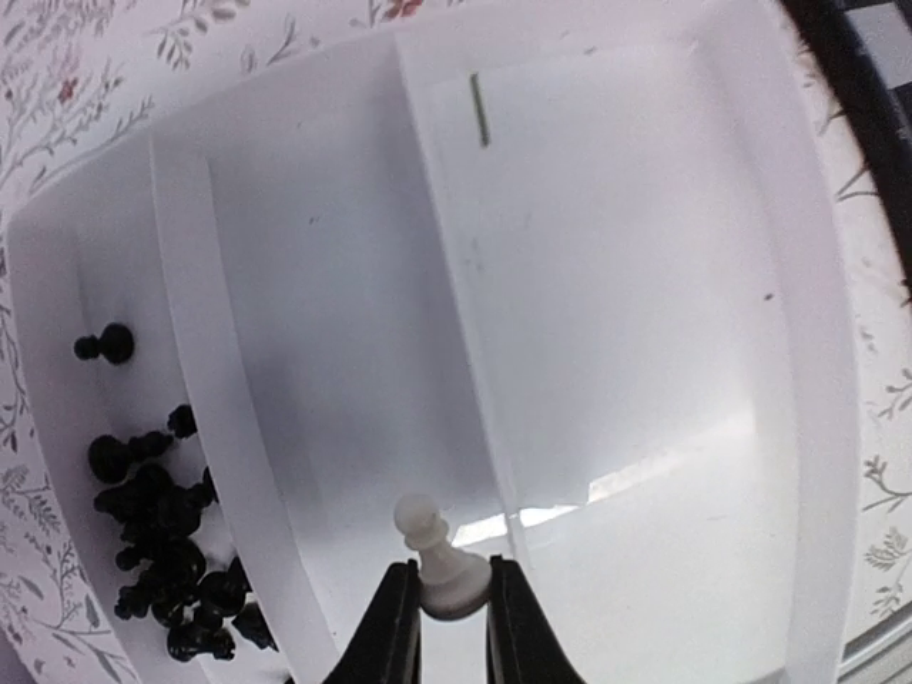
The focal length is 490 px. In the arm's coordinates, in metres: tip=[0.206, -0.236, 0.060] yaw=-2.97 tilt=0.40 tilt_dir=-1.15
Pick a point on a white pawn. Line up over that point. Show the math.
White pawn: at (453, 576)
Going straight down, the gripper lands at: (471, 490)
Gap right in the picture ≈ 0.001 m
Gap up in the picture ≈ 0.008 m, after correcting for the viewing angle (in raw pixels, the point is below the landing spot)
Picture right, in the arm's axes = (cos(yaw), sin(yaw)) = (cos(-2.97), sin(-2.97)) = (-0.985, -0.171)
Picture up, in the arm's axes = (-sin(yaw), cos(yaw)) = (0.171, -0.985)
Move = gap right × picture right + gap up × picture up = 0.001 × (-0.985, -0.171) + 0.008 × (0.171, -0.985) = (0.000, -0.008) m
Target = tip + move = (0.206, -0.236) + (0.000, -0.008) = (0.206, -0.244) m
Distance to move = √(0.000² + (-0.008)²) = 0.008 m
Lined up before the move (within 0.02 m)? 0.008 < 0.02, so yes
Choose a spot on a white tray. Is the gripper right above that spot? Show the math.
White tray: at (527, 328)
Going straight down, the gripper lands at: (471, 490)
Gap right in the picture ≈ 0.016 m
Gap up in the picture ≈ 0.051 m
Picture right, in the arm's axes = (cos(yaw), sin(yaw)) = (cos(-2.97), sin(-2.97)) = (-0.985, -0.171)
Picture up, in the arm's axes = (-sin(yaw), cos(yaw)) = (0.171, -0.985)
Move = gap right × picture right + gap up × picture up = 0.016 × (-0.985, -0.171) + 0.051 × (0.171, -0.985) = (-0.007, -0.053) m
Target = tip + move = (0.206, -0.236) + (-0.007, -0.053) = (0.199, -0.289) m
Distance to move = √((-0.007)² + (-0.053)²) = 0.053 m
Lined up (within 0.02 m)? 0.053 ≥ 0.02, so no
